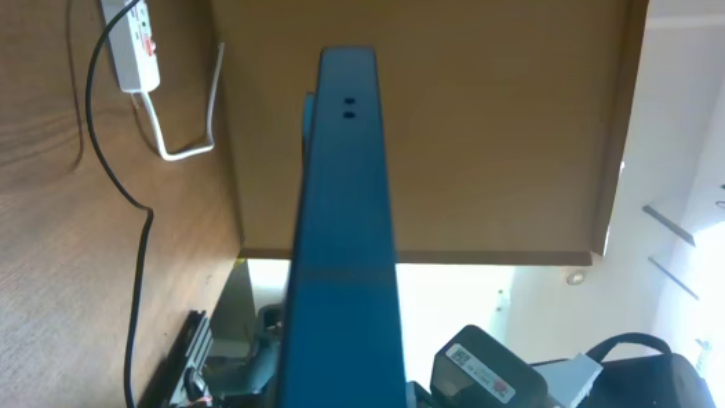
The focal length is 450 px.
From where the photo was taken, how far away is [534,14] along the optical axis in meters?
0.82

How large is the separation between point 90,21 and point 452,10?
60.7 centimetres

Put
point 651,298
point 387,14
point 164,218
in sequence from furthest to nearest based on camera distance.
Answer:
point 651,298, point 387,14, point 164,218

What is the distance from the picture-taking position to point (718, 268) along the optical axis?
7.640ft

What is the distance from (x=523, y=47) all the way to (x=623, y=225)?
7.475 ft

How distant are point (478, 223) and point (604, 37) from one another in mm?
422

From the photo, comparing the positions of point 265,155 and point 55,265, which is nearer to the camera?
point 55,265

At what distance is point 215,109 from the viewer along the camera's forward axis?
0.82 metres

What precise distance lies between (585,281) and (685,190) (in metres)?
0.77

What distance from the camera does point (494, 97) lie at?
34.13 inches

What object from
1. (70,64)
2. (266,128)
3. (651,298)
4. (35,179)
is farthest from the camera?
(651,298)

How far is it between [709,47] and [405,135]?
2274 mm

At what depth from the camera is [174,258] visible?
61.3cm

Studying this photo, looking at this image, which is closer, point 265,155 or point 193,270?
point 193,270

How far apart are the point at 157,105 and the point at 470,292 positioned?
8.567 feet

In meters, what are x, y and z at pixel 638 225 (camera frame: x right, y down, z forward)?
(1.641, 0.127, 2.682)

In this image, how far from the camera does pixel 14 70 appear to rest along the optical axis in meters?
0.33

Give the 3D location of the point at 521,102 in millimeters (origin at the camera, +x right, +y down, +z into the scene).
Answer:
(306, -195, 869)

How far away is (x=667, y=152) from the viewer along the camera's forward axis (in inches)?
98.59

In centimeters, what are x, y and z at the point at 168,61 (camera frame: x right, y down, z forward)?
(-27.0, -19.9, 61.4)

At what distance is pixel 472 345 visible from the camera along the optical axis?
0.20 metres

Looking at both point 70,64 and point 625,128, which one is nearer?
point 70,64

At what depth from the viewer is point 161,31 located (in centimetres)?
59.3
